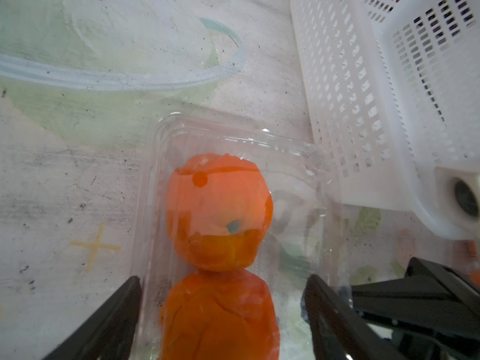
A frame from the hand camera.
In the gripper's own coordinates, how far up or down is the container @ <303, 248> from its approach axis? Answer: down 6.2 cm
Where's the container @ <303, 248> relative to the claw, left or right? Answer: right
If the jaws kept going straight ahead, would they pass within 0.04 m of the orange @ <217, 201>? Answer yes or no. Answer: yes
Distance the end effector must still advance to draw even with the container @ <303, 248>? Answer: 8.3 cm
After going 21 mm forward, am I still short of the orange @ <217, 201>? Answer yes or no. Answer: yes
